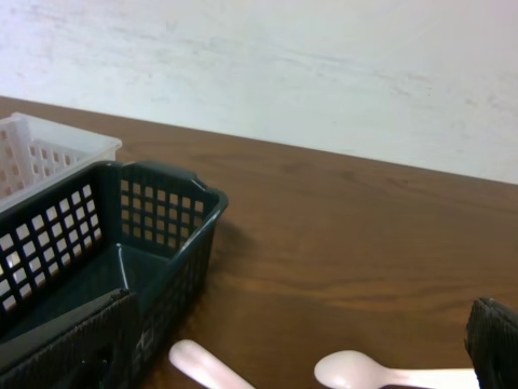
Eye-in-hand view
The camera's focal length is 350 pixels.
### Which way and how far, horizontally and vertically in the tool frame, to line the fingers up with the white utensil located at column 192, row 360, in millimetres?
80 left, then 146 down

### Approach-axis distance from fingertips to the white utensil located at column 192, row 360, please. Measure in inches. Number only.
4.3

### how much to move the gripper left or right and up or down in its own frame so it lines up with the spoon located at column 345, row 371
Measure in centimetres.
3.3 right, then 16.0 down

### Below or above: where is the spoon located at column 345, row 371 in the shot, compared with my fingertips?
below

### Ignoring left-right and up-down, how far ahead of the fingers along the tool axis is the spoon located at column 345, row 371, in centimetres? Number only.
11.2

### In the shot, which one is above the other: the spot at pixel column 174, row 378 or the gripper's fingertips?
the gripper's fingertips

